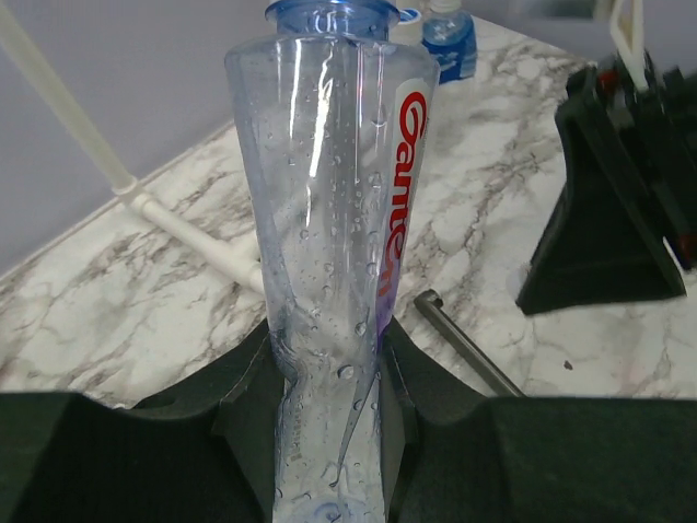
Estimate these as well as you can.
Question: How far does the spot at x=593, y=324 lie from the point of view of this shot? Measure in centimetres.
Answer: 43.6 cm.

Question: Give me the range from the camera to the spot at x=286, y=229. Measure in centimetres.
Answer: 9.9 cm.

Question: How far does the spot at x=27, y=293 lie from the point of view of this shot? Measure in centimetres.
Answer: 53.7 cm.

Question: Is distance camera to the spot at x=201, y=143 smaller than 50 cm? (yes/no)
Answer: No.

